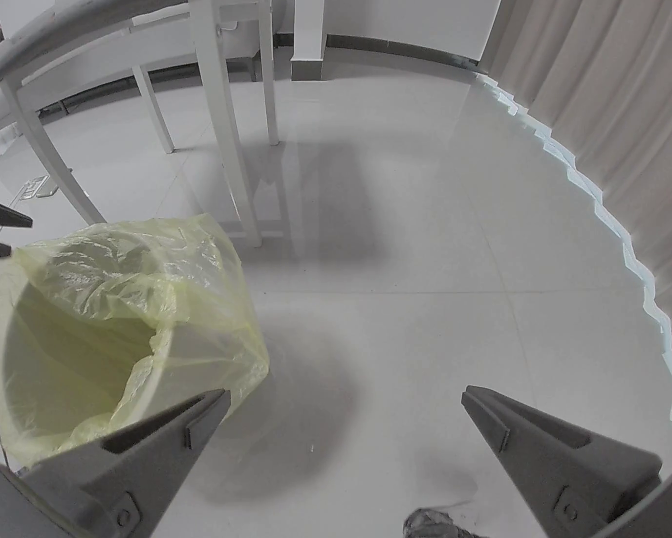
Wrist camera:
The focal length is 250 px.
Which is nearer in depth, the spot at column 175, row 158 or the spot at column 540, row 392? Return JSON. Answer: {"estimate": "spot at column 540, row 392"}
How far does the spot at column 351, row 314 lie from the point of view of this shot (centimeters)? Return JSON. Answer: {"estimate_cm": 43.2}
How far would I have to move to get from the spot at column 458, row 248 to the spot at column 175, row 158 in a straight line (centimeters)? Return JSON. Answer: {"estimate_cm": 80.9}
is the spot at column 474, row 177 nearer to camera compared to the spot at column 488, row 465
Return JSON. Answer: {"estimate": false}
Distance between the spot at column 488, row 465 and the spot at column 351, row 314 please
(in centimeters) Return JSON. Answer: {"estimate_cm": 34.8}
